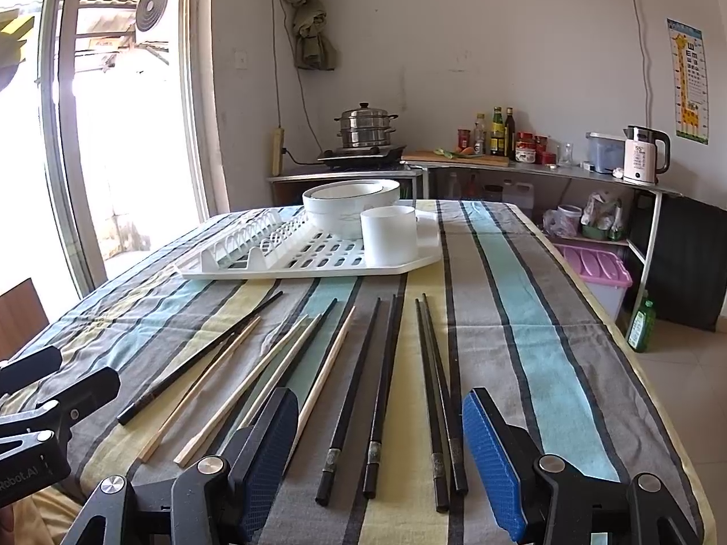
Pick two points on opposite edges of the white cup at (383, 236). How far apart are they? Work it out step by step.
True span ≈ 6.4 cm
Edge pixels: (363, 239), (417, 233)
Apparent span = √((417 - 363)² + (239 - 233)²) = 54 px
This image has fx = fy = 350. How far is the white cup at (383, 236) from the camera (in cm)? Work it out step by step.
Depth = focal length × true span / apparent span = 350 × 6.4 / 54 = 41.5 cm
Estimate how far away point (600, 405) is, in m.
0.212
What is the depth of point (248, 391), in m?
0.252
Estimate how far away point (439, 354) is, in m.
0.285
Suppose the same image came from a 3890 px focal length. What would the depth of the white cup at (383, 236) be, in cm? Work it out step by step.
Depth = focal length × true span / apparent span = 3890 × 6.4 / 54 = 461.0 cm
